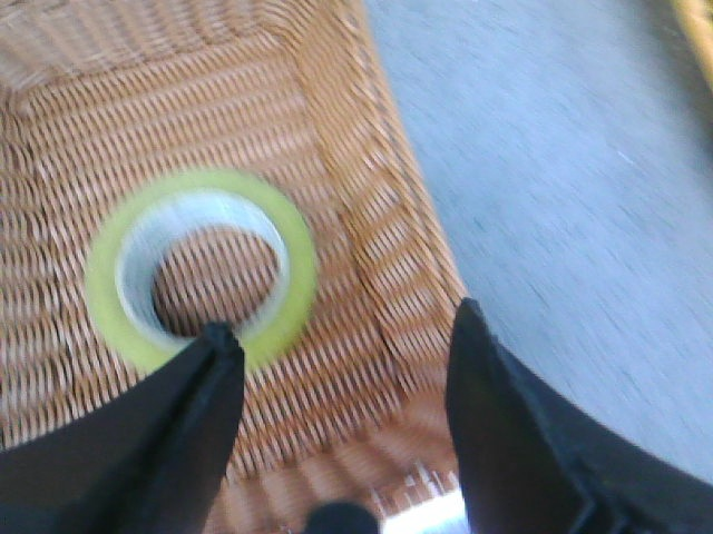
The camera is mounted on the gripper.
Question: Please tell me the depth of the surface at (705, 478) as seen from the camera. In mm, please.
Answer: 316

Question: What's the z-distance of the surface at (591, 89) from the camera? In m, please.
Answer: 0.383

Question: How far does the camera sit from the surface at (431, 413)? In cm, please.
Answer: 28.0

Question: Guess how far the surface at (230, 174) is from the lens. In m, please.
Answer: 0.293

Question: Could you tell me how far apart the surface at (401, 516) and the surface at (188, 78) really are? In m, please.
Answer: 0.283

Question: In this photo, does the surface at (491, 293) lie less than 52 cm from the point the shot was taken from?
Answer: yep

